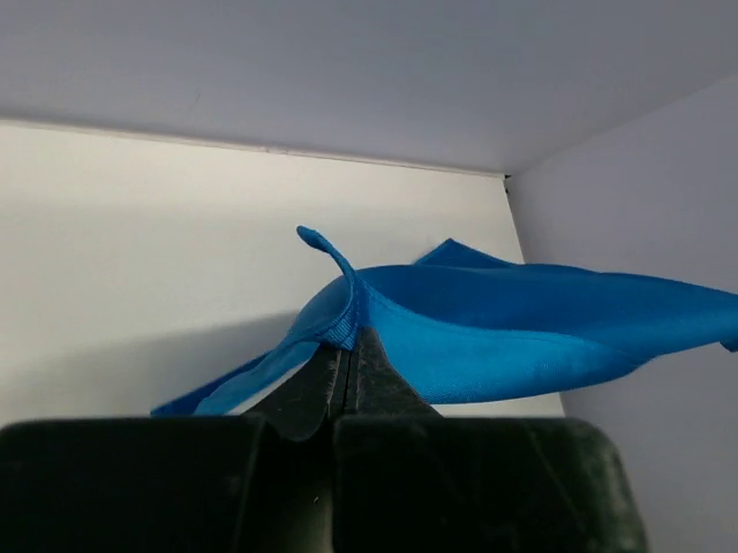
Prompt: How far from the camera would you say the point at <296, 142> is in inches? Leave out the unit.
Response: 23.1

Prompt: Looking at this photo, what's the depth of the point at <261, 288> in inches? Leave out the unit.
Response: 20.6

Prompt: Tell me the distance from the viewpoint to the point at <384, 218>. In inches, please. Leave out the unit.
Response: 26.5

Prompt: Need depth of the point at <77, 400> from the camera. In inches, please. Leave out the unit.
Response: 15.4

